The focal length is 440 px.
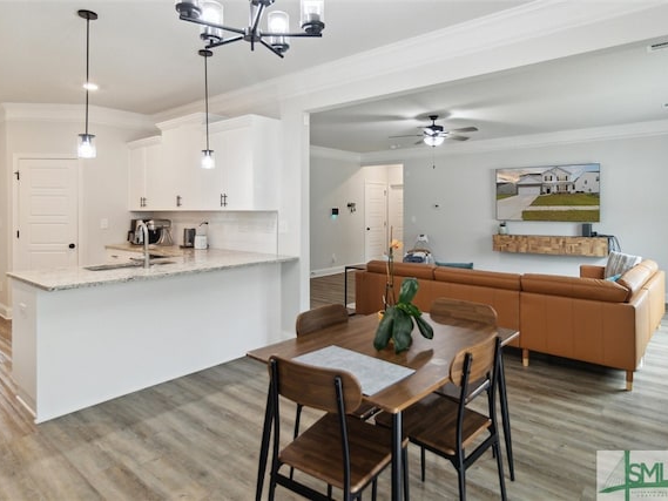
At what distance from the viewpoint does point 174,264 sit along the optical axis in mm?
3706

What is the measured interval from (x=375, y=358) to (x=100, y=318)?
7.68 ft

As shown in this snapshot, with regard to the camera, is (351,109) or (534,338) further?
(351,109)

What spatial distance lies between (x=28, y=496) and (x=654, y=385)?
14.1ft

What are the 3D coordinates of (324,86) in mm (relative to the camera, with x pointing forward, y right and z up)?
(4014, -85, 1514)

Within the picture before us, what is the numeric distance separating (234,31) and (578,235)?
6.90 meters

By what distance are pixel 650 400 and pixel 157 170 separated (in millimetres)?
5448

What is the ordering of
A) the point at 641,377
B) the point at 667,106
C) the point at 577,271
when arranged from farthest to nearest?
the point at 577,271, the point at 667,106, the point at 641,377

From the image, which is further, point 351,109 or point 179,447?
point 351,109

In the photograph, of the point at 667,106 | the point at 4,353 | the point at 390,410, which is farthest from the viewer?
the point at 667,106

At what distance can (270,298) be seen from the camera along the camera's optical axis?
4.45m

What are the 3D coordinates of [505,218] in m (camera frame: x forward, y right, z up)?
(7.87, 3.12, 0.58)

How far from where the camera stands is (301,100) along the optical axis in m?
4.23

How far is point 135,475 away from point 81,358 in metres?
1.19

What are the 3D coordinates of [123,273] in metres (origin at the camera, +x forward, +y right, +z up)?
(3.20, -1.53, -0.17)

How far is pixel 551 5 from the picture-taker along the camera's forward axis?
8.78 ft

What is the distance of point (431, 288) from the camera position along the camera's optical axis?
4.37m

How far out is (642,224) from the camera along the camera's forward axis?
21.7 ft

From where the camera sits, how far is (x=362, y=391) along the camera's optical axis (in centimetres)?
150

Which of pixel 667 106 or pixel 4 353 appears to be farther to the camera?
pixel 667 106

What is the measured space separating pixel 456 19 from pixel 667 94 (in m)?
3.49

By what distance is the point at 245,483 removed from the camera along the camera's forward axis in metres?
2.26

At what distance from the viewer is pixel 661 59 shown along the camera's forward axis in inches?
148
